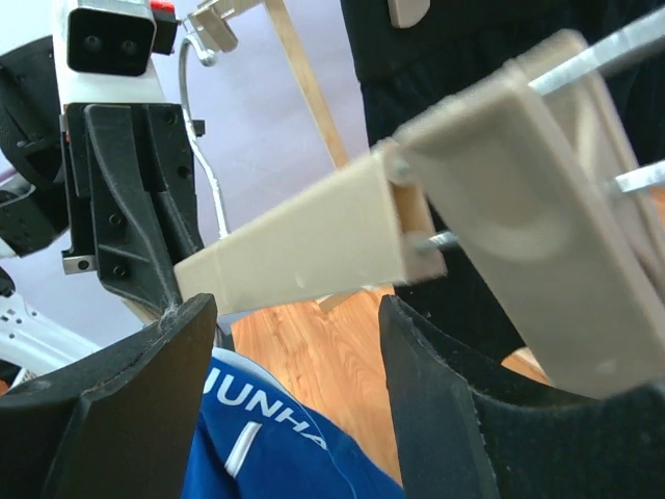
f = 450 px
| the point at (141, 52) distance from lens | 9.4 inches. |
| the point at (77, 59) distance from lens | 9.0 inches. |
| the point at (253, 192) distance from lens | 30.9 inches. |
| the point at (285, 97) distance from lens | 28.9 inches. |
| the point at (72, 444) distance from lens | 2.3 inches. |
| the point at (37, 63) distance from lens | 10.6 inches. |
